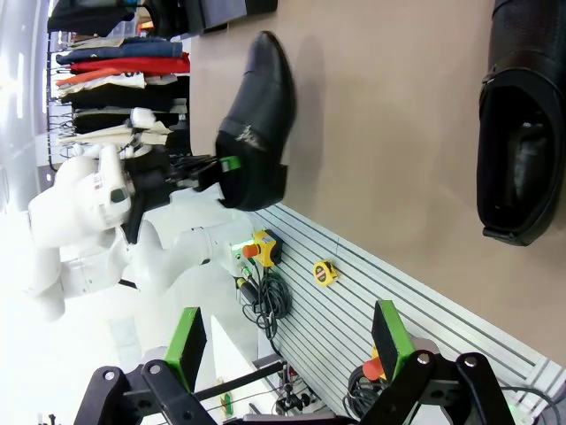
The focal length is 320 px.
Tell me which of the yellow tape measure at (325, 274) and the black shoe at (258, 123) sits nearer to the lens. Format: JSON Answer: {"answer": "black shoe"}
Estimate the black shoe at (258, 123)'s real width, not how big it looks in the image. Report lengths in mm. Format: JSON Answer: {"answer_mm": 98}
